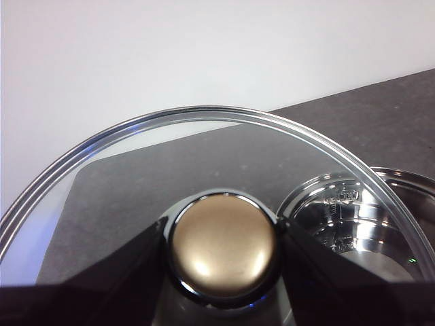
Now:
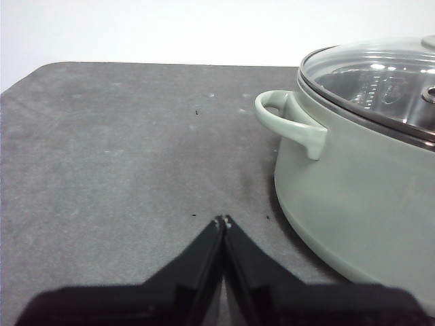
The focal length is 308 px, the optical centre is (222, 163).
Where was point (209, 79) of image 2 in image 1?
[214, 154]
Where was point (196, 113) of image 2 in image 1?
hidden
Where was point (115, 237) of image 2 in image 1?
out of view
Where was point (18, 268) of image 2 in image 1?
out of view
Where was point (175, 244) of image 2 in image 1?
out of view
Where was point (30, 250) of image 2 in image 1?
out of view
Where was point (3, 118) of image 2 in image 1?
[73, 248]
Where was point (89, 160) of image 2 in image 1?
hidden
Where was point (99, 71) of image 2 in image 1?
[126, 167]
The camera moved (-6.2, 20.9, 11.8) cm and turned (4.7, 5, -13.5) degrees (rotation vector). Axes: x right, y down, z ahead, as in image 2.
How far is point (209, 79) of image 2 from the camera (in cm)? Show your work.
Match in image 1: (214, 154)
Lens distortion: small
Without the rotation = (214, 154) rotated by (-4.7, -5, 13.5) degrees = (187, 174)
Disparity in y = 174 - 79 = 95 px
Pixels from centre = 174 - 163 = 11 px
Depth = (focal length · move down - pixels from centre · move ahead) / disparity = (308 · 20.9 - 11 · 11.8) / 95 = (6437.2 - 129.8) / 95 = 6307.4 / 95 = 66.4 cm
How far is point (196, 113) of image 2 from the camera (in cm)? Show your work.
Match in image 1: hidden, so can't triangulate
Depth ≈ 51.0 cm
